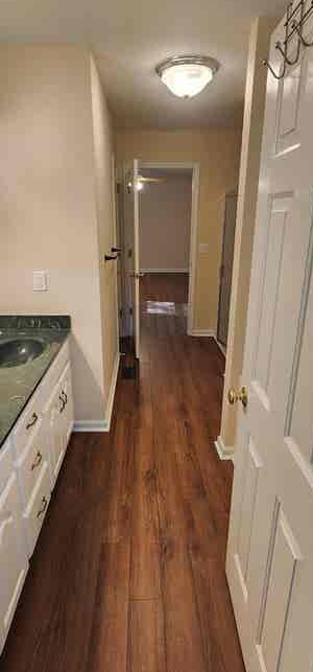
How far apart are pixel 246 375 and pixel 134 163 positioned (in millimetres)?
2062

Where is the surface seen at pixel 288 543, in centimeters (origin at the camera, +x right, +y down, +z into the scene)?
(33, 51, 91)

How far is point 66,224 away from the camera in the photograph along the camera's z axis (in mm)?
2042

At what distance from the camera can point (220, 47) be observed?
69.6 inches

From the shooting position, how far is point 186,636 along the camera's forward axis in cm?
142

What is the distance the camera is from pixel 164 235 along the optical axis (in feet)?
25.9

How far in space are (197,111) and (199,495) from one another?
9.71ft

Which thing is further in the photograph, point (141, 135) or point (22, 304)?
point (141, 135)

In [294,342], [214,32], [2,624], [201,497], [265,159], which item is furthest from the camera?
[201,497]

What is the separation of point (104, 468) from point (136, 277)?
159cm

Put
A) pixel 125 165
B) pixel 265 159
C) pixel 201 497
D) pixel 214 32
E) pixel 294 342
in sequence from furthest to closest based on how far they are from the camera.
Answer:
pixel 125 165, pixel 201 497, pixel 214 32, pixel 265 159, pixel 294 342

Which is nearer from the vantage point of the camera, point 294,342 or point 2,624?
point 294,342

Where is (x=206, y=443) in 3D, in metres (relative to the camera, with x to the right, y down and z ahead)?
(0.35, 0.75, 2.51)

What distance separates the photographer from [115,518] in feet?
6.26

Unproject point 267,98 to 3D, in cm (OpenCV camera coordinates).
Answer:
(34, -72, 103)

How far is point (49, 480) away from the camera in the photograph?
1.84 metres

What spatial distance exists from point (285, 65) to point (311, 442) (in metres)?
0.94

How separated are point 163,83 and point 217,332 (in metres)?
2.76

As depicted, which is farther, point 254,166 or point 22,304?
point 22,304

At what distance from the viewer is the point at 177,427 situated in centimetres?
267

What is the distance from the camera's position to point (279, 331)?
953 millimetres

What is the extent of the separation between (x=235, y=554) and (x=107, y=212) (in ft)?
7.83

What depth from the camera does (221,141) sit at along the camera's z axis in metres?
3.61
